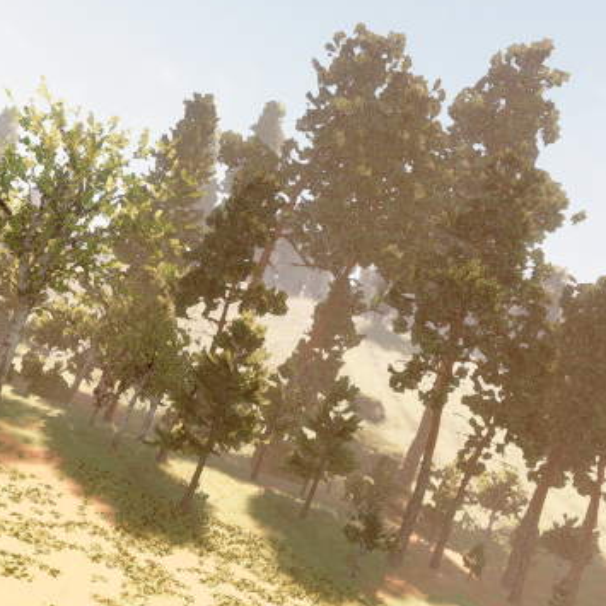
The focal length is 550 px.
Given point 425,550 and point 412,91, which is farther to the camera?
point 412,91

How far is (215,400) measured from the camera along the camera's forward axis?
37.0m

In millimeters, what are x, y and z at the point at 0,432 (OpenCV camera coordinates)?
(-19732, 8476, 34906)

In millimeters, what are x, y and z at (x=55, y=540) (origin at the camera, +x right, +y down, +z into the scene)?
(-12125, 11608, 26053)

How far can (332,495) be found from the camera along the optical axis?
58.5 metres

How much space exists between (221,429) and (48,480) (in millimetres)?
10824

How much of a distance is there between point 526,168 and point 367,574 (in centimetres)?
3455

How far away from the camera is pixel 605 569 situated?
6277 centimetres

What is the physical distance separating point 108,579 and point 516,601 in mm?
37599

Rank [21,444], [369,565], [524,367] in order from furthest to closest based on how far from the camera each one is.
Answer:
[524,367], [369,565], [21,444]

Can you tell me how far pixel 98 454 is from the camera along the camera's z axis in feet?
124

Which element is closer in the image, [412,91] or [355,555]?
[355,555]

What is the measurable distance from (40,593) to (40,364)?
98.0 ft

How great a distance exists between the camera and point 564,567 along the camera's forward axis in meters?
61.4

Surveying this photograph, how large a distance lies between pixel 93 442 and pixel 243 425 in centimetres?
1243

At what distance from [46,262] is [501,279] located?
118 ft

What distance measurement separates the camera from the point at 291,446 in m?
60.8

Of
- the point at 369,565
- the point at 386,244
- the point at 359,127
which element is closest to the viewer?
the point at 369,565

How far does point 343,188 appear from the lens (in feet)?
202

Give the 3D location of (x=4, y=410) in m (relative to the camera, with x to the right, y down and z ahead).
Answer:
(-21.34, 7.69, 38.24)

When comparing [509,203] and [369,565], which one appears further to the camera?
[509,203]

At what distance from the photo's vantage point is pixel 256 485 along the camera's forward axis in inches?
1825

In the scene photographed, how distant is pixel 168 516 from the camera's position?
1351 inches
